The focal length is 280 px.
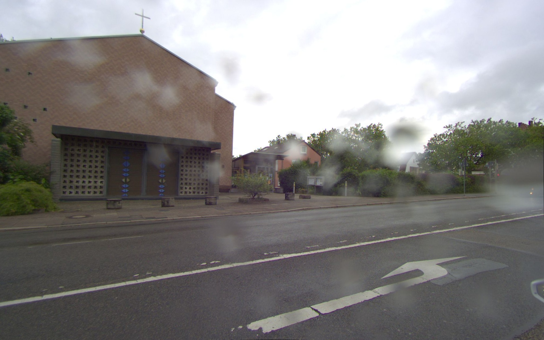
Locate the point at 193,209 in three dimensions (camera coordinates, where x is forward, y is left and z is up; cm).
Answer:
(1207, 350, -156)

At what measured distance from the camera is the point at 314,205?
14.3m

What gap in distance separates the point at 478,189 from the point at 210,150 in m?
28.0

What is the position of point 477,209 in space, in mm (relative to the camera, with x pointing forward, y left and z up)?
(12123, -8841, -1552)

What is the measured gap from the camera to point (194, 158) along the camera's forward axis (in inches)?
800

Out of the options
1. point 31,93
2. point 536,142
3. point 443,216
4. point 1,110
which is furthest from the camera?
point 536,142

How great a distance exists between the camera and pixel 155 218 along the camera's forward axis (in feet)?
33.6

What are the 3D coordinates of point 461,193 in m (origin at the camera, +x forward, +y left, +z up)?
(23.00, -15.45, -1.73)

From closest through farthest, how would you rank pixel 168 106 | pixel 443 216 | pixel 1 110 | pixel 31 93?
1. pixel 443 216
2. pixel 1 110
3. pixel 31 93
4. pixel 168 106

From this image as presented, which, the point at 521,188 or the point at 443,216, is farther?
the point at 521,188

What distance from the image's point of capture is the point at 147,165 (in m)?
18.8

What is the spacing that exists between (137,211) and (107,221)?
212 cm

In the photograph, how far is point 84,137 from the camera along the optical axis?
55.1ft

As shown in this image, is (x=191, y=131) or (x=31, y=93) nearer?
(x=31, y=93)

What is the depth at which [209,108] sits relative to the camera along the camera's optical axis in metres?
24.8

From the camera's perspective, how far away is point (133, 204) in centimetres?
1389

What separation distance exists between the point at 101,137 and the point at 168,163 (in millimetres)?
4229

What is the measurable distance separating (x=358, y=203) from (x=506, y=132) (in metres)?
47.6

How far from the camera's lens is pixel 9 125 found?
15.9 metres

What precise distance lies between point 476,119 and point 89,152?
6059cm

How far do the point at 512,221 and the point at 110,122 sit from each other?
23.5 meters

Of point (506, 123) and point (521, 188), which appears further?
point (506, 123)

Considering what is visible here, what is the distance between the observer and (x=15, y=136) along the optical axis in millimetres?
15739
